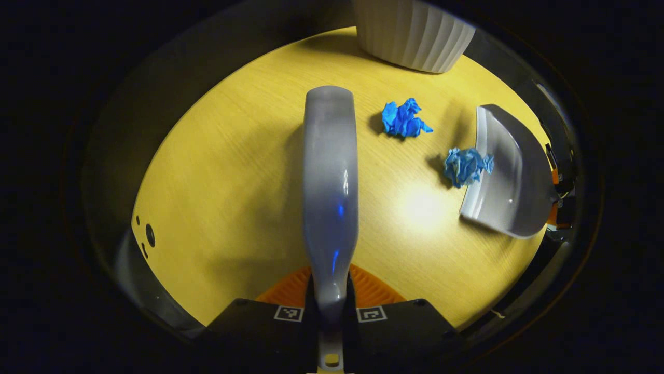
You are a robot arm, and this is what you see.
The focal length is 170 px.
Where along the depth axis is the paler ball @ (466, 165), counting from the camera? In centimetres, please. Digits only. 12.1
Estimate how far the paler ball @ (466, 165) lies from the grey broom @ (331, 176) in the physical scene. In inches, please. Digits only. 5.3
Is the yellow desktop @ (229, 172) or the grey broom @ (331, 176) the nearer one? grey broom
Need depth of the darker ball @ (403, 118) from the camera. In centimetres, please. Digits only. 15.0
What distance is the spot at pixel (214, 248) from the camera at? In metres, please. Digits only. 0.153
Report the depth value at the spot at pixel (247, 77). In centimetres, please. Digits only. 19.1
